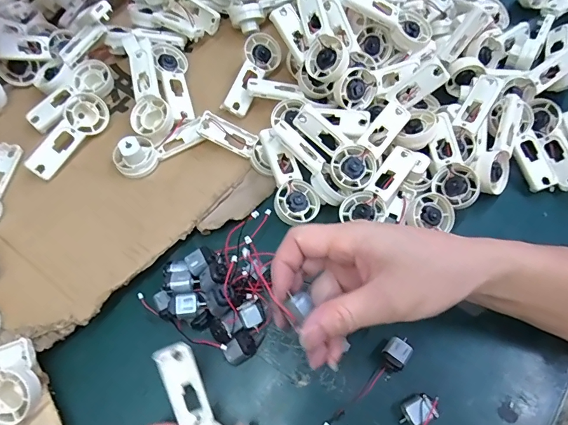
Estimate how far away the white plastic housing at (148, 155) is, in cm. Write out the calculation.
Opposite edges: (112, 161), (204, 138)
True span ~ 8.9 cm
Apparent span = sqrt((204 - 112)**2 + (161 - 138)**2) = 95 px
Focal length ~ 410 px
Distance = focal length * true span / apparent span = 410 * 8.9 / 95 = 38.4 cm
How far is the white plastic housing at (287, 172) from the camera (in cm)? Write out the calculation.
Opposite edges: (259, 133), (311, 221)
True span ~ 9.3 cm
Apparent span = sqrt((311 - 259)**2 + (221 - 133)**2) = 102 px
Distance = focal length * true span / apparent span = 410 * 9.3 / 102 = 37.4 cm
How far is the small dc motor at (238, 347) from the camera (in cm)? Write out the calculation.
Opposite edges: (224, 357), (253, 338)
True span ~ 2.8 cm
Apparent span = sqrt((253 - 224)**2 + (357 - 338)**2) = 35 px
Distance = focal length * true span / apparent span = 410 * 2.8 / 35 = 32.8 cm
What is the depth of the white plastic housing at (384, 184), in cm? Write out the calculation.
Opposite edges: (410, 150), (341, 222)
True span ~ 9.0 cm
Apparent span = sqrt((410 - 341)**2 + (222 - 150)**2) = 100 px
Distance = focal length * true span / apparent span = 410 * 9.0 / 100 = 36.9 cm
